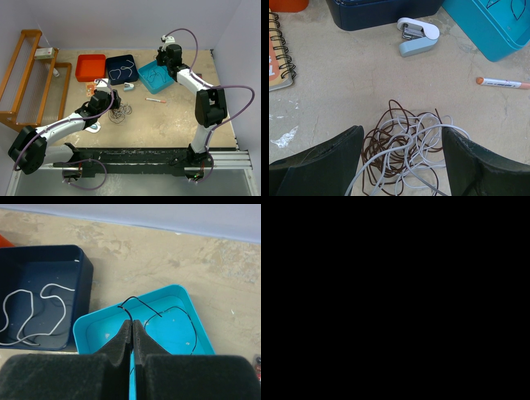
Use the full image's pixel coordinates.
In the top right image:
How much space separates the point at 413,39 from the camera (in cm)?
27.9

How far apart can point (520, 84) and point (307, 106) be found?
35.8 cm

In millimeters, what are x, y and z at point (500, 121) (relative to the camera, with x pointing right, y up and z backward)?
(178, -42, -297)

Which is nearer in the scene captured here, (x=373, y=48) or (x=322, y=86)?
(x=322, y=86)

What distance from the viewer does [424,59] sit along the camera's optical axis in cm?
28.7

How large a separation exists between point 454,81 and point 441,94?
1.39 inches

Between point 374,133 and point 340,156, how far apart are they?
14.0 centimetres

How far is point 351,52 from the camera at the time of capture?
0.261 metres

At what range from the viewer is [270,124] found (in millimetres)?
218

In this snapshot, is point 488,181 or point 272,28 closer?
point 488,181

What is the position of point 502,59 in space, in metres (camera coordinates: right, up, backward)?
(0.203, 0.076, -0.329)

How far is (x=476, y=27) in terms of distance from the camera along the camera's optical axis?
0.964ft

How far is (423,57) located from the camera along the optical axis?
0.287 m

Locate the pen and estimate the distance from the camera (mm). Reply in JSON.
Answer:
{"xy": [504, 83], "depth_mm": 305}

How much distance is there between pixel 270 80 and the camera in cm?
21.8

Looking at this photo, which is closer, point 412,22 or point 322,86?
point 322,86

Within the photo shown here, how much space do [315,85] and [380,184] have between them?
0.513 ft

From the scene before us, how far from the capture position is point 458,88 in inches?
11.45
